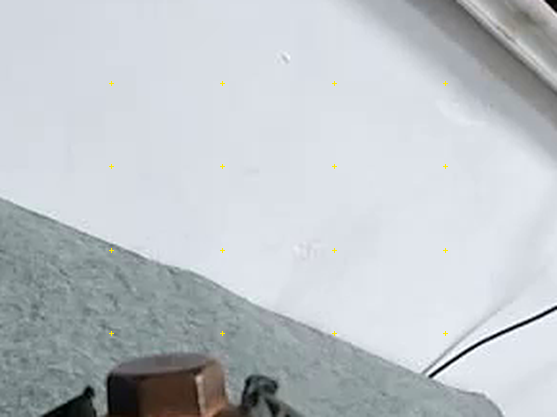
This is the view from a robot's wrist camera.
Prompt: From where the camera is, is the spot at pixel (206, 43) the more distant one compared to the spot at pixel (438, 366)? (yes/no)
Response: No.

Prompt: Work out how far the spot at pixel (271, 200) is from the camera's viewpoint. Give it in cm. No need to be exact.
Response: It's 58 centimeters away.

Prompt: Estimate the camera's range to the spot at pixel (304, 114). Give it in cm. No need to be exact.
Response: The spot at pixel (304, 114) sits about 55 centimeters away.

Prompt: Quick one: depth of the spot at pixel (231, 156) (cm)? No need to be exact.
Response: Its depth is about 54 centimeters.

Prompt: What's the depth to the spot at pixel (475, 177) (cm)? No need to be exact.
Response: Around 65 centimeters.

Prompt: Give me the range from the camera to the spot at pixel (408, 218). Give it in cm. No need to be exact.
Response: Somewhere near 65 centimeters.

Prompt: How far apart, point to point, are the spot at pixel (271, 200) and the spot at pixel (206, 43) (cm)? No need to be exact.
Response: Roughly 13 centimeters.

